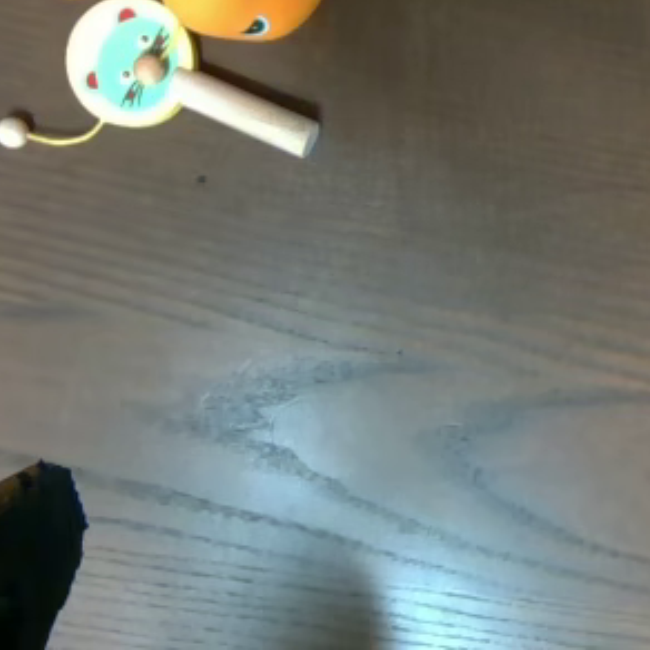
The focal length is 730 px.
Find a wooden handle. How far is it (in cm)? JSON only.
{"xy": [223, 103], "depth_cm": 27.8}
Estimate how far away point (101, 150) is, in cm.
29.0
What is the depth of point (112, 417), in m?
0.30
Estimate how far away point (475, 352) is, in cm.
30.2
